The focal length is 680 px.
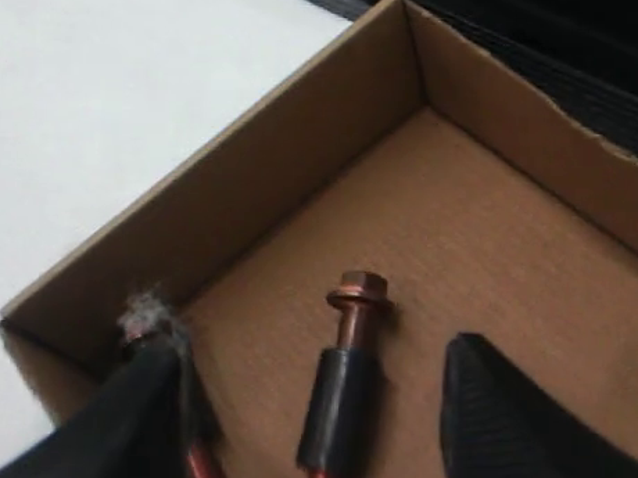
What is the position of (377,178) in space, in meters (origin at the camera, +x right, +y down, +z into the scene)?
(0.020, -0.020, 0.225)

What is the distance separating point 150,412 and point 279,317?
0.119 meters

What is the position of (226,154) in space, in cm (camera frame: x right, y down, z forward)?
(-2.6, -2.4, 19.1)

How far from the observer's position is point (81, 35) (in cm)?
30.5

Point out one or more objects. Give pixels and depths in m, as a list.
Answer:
- black sleeve (340, 408): 0.181 m

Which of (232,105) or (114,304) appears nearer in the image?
(114,304)

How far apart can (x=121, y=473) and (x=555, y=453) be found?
0.053m

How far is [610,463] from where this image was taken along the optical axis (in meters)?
0.087

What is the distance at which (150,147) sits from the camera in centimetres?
26.1

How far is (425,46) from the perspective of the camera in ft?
0.665

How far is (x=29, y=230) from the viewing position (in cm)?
25.7

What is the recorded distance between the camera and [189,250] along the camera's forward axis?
0.683ft

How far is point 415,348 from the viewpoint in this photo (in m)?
0.197

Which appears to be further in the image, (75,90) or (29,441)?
(75,90)

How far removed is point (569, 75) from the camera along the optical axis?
0.225 meters

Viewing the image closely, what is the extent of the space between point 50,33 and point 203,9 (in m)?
0.077

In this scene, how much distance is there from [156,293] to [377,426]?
0.255 feet

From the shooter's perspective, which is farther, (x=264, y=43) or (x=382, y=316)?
(x=264, y=43)
